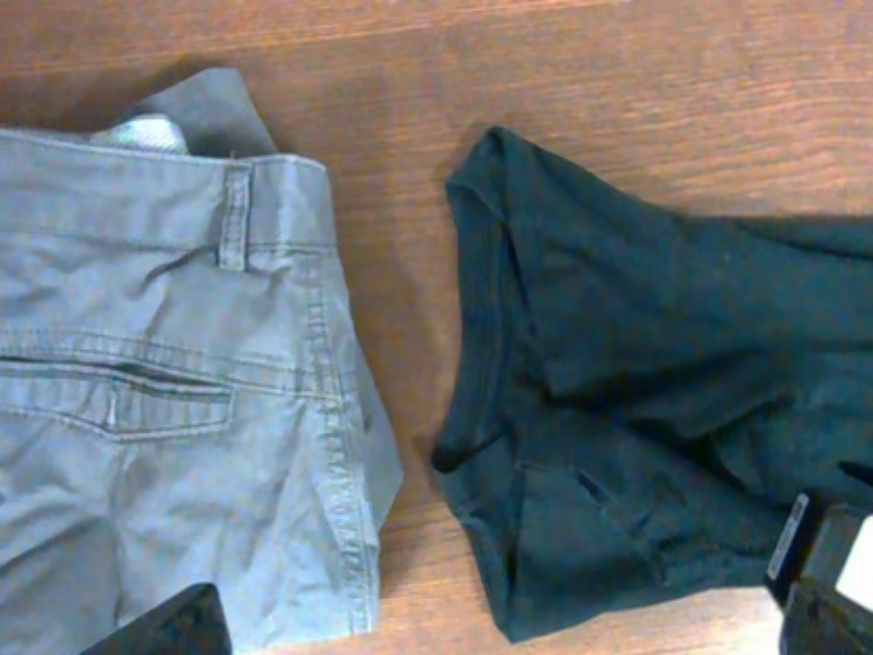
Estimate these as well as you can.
What sign is the black cloth at pixel (710,356)'s horizontal offset from centre if rightward counts as positive, positive or negative?
(a) positive (b) negative
Answer: a
To tow the grey trousers at pixel (116,432) toward the nearer side edge of the picture, do you pull it right?
(a) no (b) yes
Answer: a
